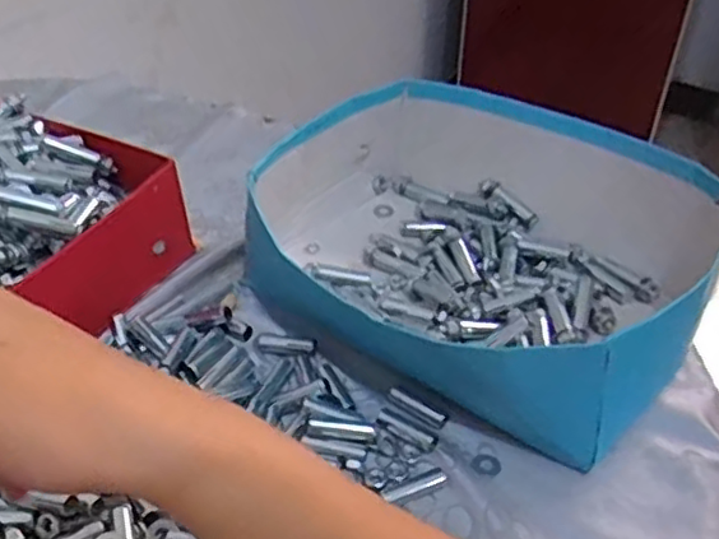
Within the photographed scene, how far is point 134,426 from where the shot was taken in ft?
0.69

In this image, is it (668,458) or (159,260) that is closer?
(668,458)

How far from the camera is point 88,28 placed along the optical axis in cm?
111.0

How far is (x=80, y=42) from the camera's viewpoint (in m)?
1.10

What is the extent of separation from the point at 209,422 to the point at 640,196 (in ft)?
1.39

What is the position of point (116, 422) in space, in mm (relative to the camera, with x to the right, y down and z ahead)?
(-69, 44, 208)

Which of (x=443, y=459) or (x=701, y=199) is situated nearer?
(x=443, y=459)

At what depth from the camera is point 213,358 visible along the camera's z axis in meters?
0.48

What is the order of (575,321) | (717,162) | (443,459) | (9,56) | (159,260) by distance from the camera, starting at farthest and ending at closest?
(717,162) > (9,56) > (159,260) > (575,321) > (443,459)

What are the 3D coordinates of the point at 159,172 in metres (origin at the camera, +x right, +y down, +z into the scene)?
(-0.141, -0.065, 0.547)

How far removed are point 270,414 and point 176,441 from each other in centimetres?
24.4

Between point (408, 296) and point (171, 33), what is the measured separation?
2.763ft

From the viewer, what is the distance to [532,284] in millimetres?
538

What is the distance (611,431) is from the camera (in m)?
0.42

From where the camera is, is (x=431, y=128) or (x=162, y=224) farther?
(x=431, y=128)

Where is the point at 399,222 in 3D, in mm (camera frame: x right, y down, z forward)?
(33, -35, 630)

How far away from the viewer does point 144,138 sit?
2.417 ft

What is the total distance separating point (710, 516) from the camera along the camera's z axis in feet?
1.33

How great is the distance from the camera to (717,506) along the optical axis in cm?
40.9

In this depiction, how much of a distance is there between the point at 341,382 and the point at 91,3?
84.6cm

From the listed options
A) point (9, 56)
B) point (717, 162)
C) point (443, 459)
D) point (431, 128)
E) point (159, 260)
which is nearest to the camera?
point (443, 459)

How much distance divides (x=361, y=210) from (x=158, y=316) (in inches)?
7.87

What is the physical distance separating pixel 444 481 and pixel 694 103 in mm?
2378
